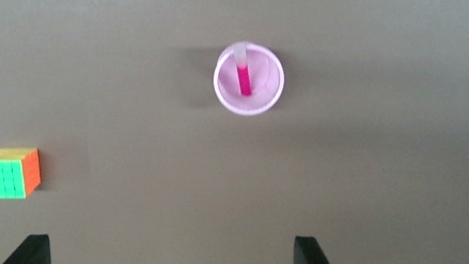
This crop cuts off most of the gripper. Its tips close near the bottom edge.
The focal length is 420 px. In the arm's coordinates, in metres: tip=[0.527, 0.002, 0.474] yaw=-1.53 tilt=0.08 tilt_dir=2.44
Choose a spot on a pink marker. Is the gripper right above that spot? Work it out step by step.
Pink marker: pixel (239, 50)
Spot straight below the gripper: (208, 101)
Error right in the picture ≈ 0.046 m
Error up in the picture ≈ 0.078 m
Picture right, in the arm's axes = (cos(yaw), sin(yaw)) = (cos(-1.53), sin(-1.53)) = (0.041, -0.999)
Picture up, in the arm's axes = (-sin(yaw), cos(yaw)) = (0.999, 0.041)
Move = error right × picture right + error up × picture up = 0.046 × (0.041, -0.999) + 0.078 × (0.999, 0.041) = (0.080, -0.043) m
Goal = tip + move = (0.527, 0.002) + (0.080, -0.043) = (0.607, -0.041) m
Distance to move = √(0.080² + (-0.043)²) = 0.091 m
Lined up (within 0.02 m)? 0.091 ≥ 0.02, so no
